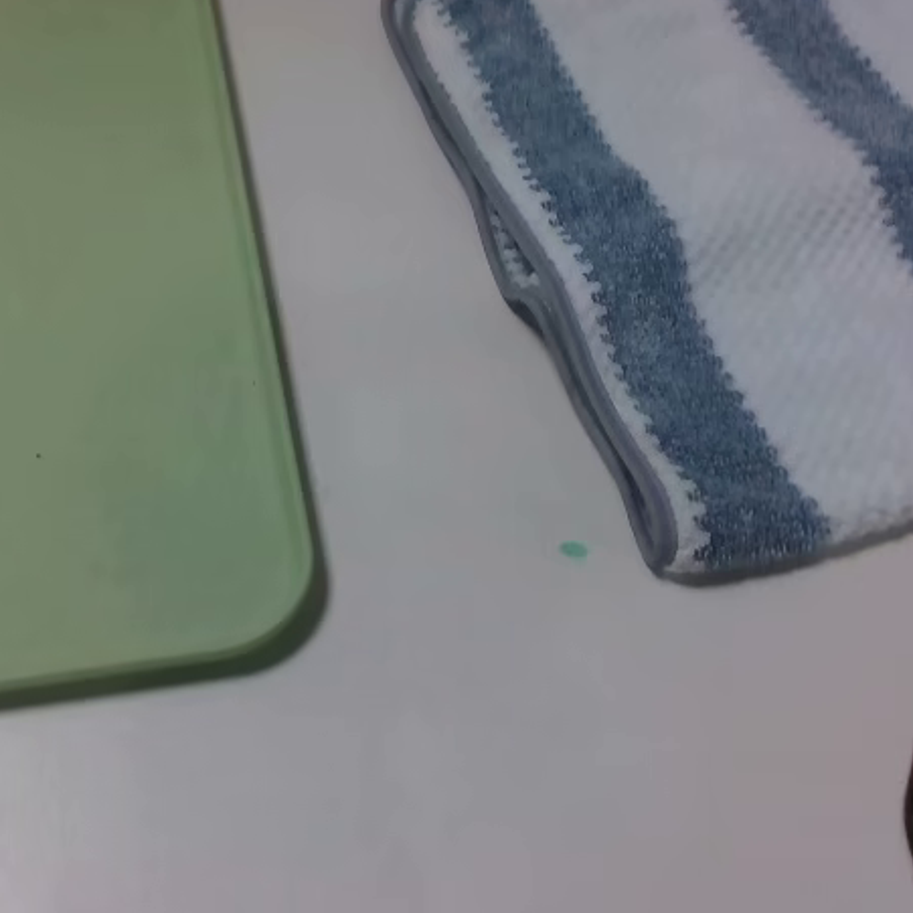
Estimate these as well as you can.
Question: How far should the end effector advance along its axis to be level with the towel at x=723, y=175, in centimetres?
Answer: 39.9 centimetres

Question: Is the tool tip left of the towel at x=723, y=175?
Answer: yes

